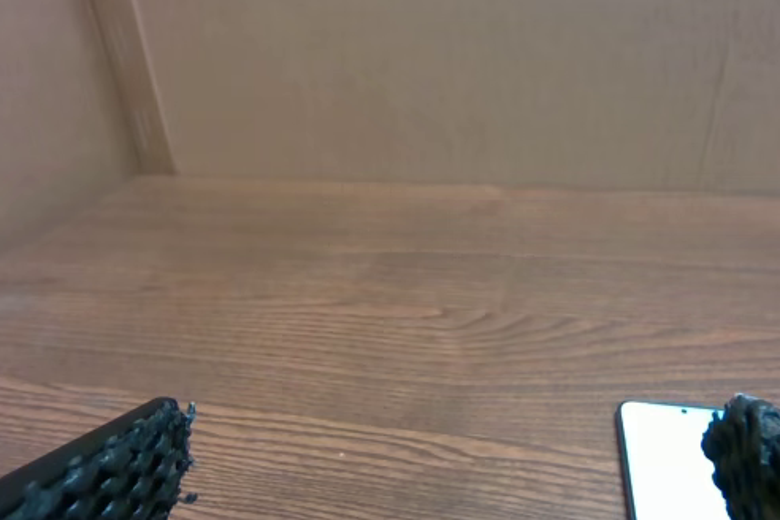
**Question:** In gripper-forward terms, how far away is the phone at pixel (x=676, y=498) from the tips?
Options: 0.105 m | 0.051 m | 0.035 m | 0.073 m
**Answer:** 0.105 m

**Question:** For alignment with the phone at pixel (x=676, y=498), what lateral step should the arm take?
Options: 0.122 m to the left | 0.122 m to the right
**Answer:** 0.122 m to the right

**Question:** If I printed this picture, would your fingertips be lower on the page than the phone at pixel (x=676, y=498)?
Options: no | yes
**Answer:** no

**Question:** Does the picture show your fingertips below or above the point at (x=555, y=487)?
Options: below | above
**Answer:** above

